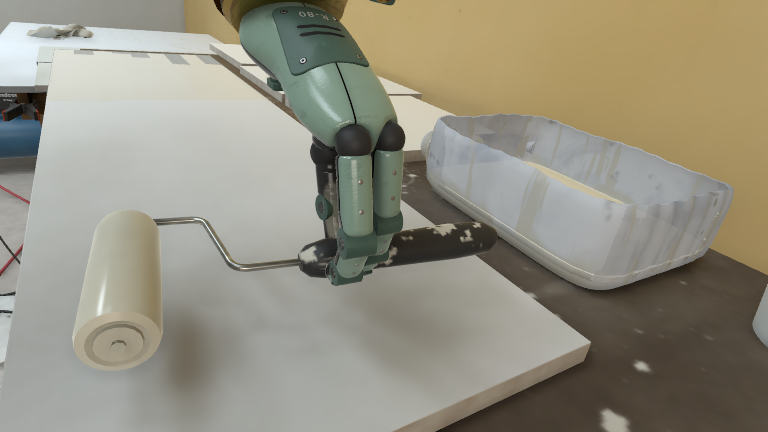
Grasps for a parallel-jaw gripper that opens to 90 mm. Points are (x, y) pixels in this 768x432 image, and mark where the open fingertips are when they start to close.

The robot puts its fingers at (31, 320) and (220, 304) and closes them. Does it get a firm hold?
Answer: Yes

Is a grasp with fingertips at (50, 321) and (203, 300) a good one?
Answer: Yes

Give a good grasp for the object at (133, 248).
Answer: [[64, 319], [191, 301]]

